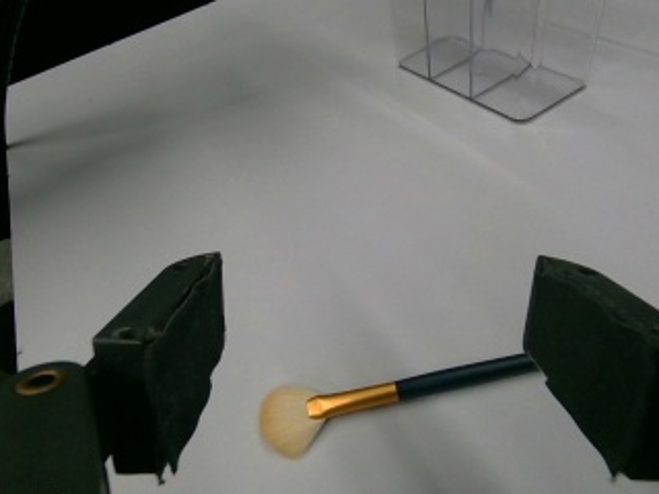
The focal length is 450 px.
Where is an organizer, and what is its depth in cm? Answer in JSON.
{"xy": [503, 50], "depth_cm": 24.6}
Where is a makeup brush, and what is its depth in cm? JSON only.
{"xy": [299, 408], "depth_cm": 17.7}
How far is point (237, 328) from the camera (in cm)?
21.4
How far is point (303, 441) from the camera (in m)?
0.170
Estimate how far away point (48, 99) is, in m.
0.454
